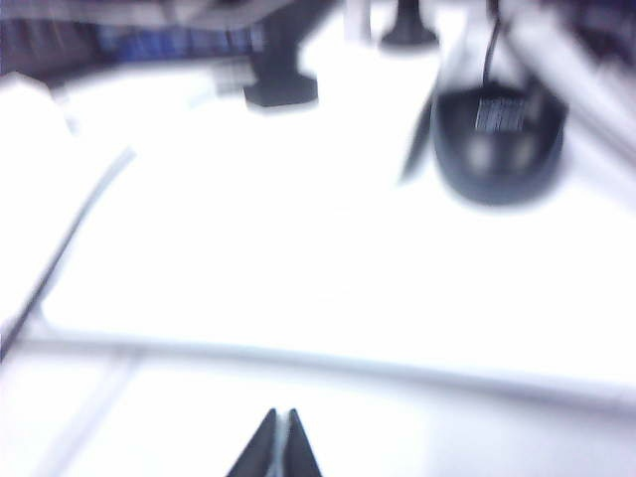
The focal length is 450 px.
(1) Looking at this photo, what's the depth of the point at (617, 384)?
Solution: 145 millimeters
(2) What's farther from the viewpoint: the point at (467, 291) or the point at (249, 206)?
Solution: The point at (249, 206)
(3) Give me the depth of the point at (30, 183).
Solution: 254 millimeters
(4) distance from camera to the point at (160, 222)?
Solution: 220 millimeters
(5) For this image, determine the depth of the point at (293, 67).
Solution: 230 millimeters
